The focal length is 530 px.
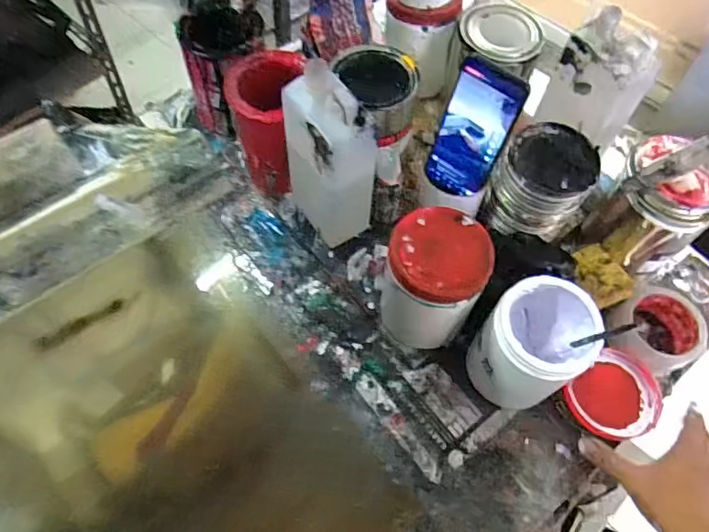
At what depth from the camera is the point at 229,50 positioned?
2.265 feet

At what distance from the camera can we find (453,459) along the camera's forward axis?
1.859ft

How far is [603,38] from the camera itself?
1.900 feet

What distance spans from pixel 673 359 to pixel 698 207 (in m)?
0.182

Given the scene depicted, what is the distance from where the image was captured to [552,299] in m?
0.559

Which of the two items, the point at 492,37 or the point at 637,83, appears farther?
the point at 492,37

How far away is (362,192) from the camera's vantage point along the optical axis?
0.605m

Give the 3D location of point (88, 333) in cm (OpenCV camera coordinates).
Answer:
(-74.6, 19.0, 149.0)

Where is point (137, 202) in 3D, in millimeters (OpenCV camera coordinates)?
(-115, -34, 279)

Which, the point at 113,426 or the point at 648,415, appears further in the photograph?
the point at 113,426

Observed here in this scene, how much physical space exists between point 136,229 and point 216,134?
1.601 ft

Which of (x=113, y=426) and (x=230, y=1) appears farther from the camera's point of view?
(x=113, y=426)

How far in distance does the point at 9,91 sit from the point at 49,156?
1.547 m

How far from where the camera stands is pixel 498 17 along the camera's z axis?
64.8 centimetres

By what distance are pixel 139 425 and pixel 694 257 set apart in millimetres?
1293

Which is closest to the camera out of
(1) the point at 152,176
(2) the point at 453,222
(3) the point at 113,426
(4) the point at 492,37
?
(1) the point at 152,176

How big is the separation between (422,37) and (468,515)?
1.907 ft

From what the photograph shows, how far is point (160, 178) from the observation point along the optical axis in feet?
0.924

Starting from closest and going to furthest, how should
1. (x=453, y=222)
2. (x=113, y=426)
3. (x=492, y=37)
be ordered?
(x=453, y=222) < (x=492, y=37) < (x=113, y=426)

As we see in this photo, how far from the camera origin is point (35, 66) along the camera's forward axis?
1.522 m

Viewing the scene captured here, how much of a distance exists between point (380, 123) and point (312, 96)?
0.439 feet

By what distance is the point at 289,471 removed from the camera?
580 millimetres

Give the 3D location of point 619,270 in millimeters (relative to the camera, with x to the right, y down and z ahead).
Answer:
(309, 5, 605)
